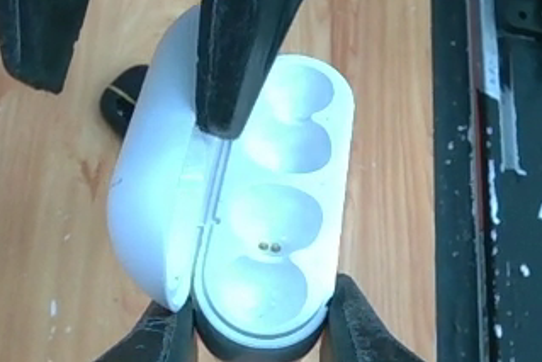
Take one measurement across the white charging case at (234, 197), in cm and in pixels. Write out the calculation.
Real size ≈ 4.9 cm
Opposite edges: (197, 312), (280, 56)
Size in the image = √((280 - 197)² + (312 - 56)²) = 269 px
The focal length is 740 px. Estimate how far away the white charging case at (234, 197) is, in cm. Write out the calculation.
Depth = focal length × real size / size in the image = 740 × 4.9 / 269 = 13.5 cm
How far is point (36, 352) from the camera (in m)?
0.369
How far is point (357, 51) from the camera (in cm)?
47.2
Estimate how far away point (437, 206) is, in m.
0.451
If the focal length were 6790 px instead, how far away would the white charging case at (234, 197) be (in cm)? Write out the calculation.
Depth = focal length × real size / size in the image = 6790 × 4.9 / 269 = 123.7 cm
